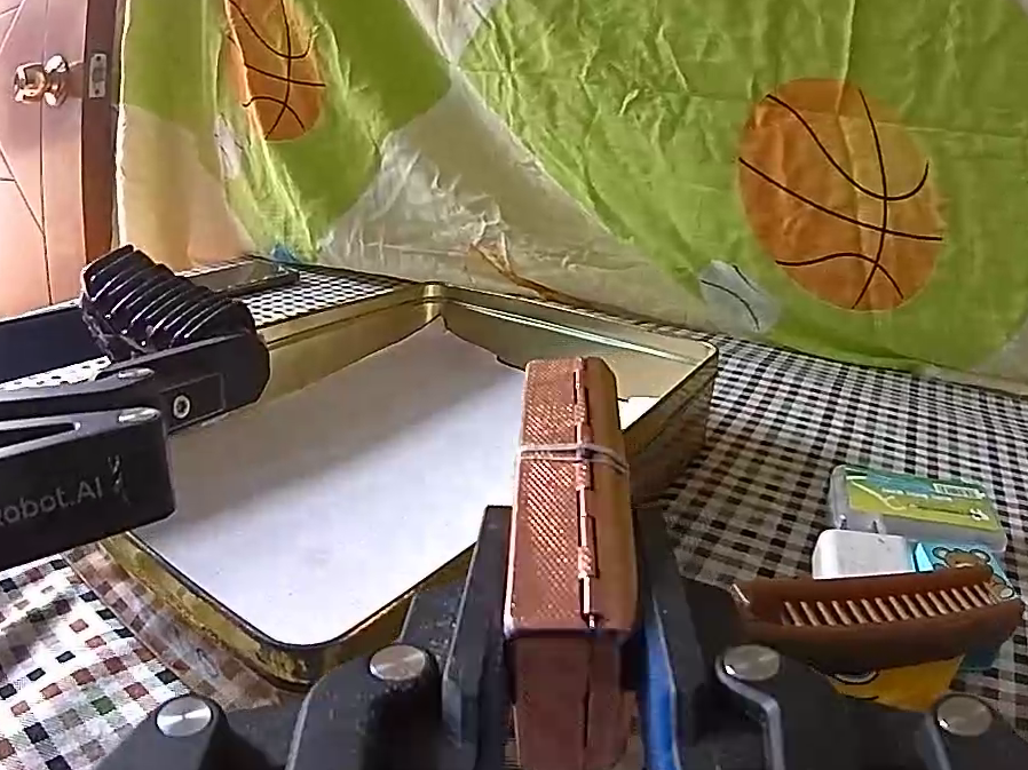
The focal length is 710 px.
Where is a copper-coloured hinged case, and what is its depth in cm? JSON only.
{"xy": [570, 542], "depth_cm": 9.7}
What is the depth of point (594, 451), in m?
0.115
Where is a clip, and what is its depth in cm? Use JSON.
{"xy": [158, 308], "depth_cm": 17.1}
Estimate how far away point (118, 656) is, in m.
0.172
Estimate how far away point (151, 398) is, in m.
0.127
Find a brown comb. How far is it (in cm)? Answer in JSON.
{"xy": [879, 617], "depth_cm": 16.8}
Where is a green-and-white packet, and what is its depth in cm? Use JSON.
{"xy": [914, 502], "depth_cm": 26.6}
